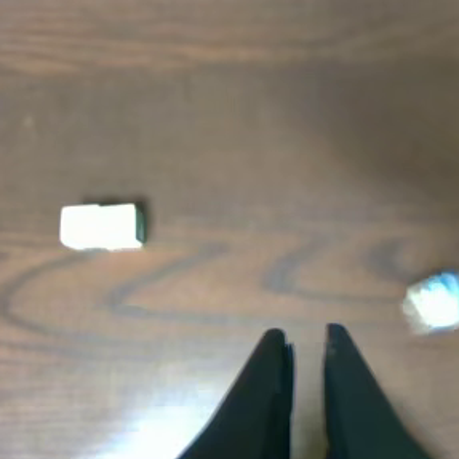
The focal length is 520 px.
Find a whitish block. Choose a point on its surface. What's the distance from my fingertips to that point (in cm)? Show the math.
Where the fingertips would meet: at (294, 370), depth ~ 9.5 cm
Whitish block: at (99, 227), depth ~ 43.0 cm
Forward = object depth - fingertip depth = 43.0 - 9.5 = 33.5 cm
Right of the fingertips ~ -16.2 cm
Down from the fingertips ~ 0.5 cm
Straight-line distance = sqrt(forward**2 + right**2 + down**2) = sqrt(33.5**2 + (-16.2)**2 + 0.5**2) = 37.2 cm
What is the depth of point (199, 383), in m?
0.42
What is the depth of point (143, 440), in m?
0.41
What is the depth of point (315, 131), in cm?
48.8
